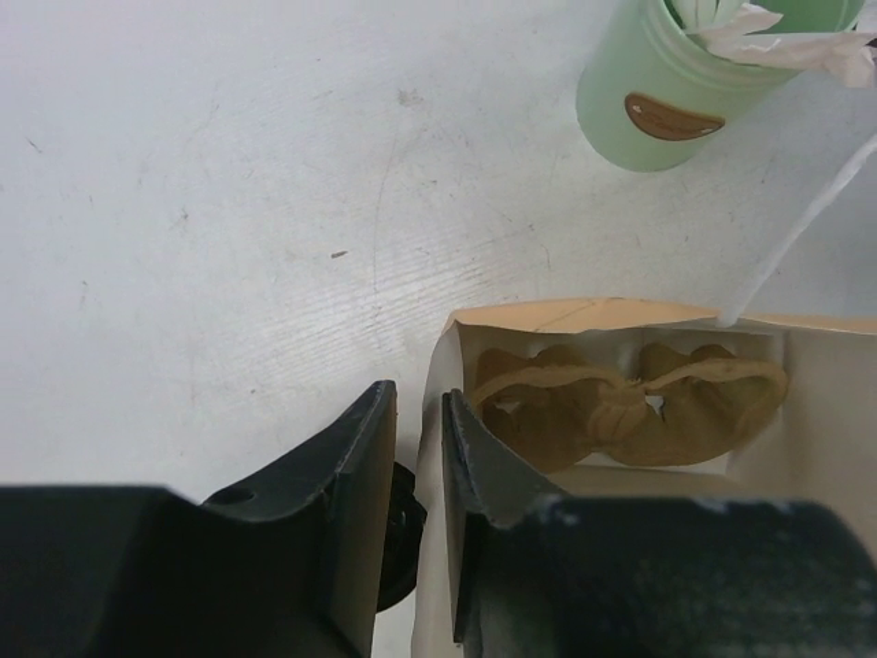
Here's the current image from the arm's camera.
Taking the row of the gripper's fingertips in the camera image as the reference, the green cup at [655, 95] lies above it.
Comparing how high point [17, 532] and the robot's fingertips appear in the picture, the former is lower.
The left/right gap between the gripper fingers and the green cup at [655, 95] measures 4.9 in to the right.
